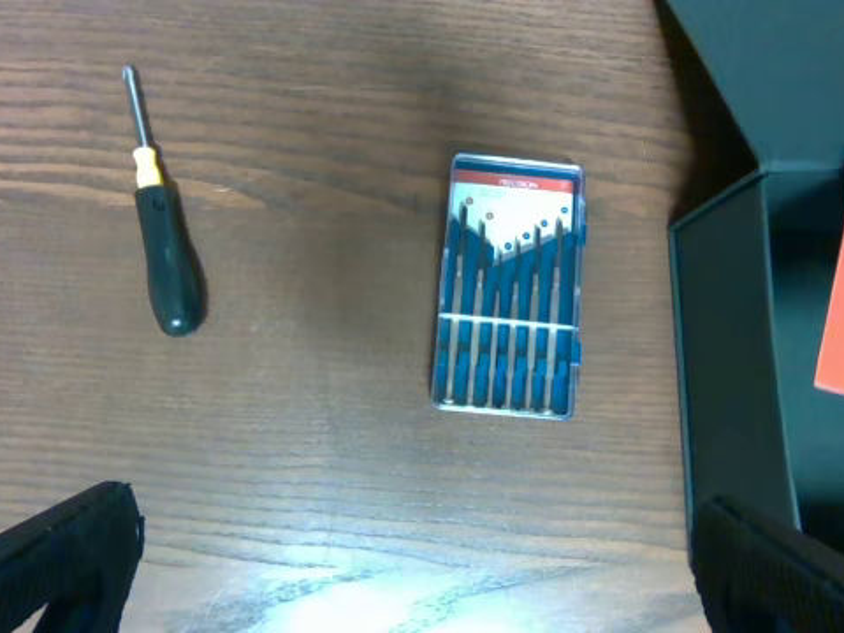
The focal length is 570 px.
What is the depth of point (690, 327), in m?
0.29
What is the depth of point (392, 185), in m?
0.31
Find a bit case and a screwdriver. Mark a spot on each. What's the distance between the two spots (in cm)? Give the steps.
Bit case: at (516, 229), depth ~ 30.1 cm
Screwdriver: at (173, 262), depth ~ 27.7 cm
Offset in the image plane ~ 17.2 cm
Depth offset = 30.1 - 27.7 = 2.4 cm
Straight-line distance = sqrt(offset in the image plane**2 + depth offset**2) = sqrt(17.2**2 + 2.4**2) = 17.4 cm
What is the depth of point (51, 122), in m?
0.30
